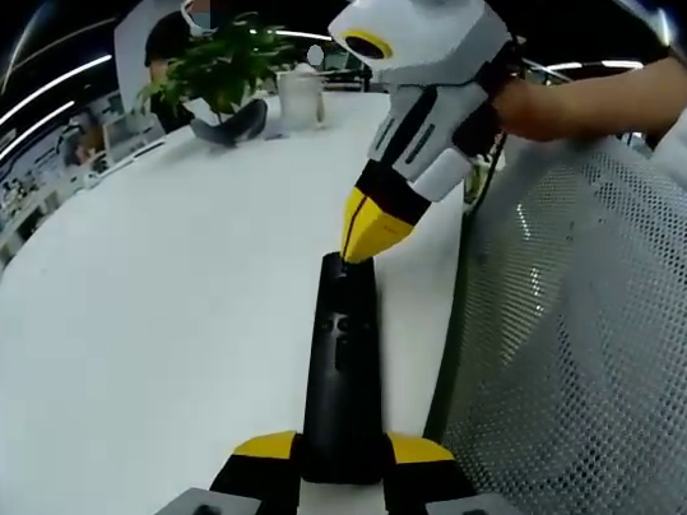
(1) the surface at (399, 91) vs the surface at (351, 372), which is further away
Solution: The surface at (399, 91)
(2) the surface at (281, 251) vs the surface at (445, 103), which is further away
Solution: The surface at (281, 251)
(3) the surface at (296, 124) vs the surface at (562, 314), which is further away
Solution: The surface at (296, 124)
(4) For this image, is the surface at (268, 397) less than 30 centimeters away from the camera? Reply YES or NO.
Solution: YES
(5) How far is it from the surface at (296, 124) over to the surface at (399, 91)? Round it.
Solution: 45 centimeters
